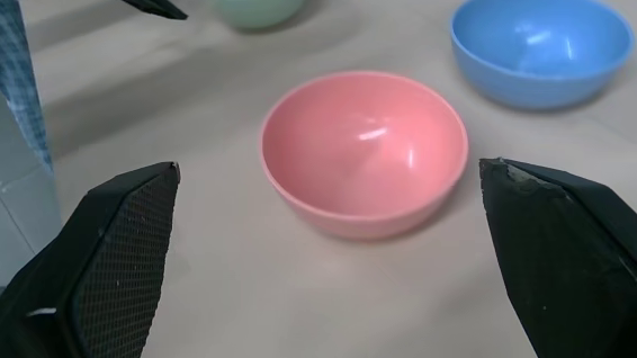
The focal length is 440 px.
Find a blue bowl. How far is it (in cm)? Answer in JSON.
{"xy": [538, 47], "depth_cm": 38.2}
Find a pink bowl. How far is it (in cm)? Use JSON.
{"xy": [364, 148], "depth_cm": 33.7}
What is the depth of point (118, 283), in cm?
6.8
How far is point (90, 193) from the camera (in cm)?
7.6
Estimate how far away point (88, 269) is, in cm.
6.0
